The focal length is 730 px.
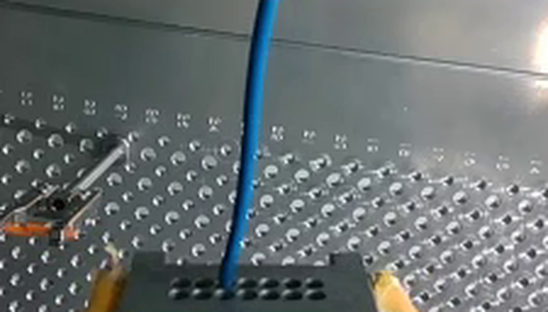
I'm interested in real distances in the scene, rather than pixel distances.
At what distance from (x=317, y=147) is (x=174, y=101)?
95mm

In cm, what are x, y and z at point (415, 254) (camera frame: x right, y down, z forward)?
(9.2, 6.4, 47.9)

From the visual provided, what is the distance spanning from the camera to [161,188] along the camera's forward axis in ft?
1.543

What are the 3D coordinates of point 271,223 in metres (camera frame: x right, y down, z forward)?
(-0.002, 0.044, 0.474)

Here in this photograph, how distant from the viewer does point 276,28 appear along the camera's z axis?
44.6cm

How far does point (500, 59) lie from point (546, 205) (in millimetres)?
97

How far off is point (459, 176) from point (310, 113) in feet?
0.331

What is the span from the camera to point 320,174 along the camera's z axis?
0.466m

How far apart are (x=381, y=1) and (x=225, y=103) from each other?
0.111 metres

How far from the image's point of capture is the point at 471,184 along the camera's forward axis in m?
0.465

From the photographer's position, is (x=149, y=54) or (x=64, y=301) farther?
(x=64, y=301)

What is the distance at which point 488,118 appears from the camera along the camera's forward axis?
1.495ft

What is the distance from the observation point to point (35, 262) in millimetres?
483

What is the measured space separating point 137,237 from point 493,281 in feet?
0.767

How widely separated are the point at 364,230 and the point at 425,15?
0.137 meters

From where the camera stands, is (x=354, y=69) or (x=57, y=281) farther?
(x=57, y=281)

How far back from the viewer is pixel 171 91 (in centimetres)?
45.6

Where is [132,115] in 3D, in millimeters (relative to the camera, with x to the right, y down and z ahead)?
(-89, -25, 460)

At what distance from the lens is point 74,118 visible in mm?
461

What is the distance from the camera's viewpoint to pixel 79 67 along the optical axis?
0.454 meters
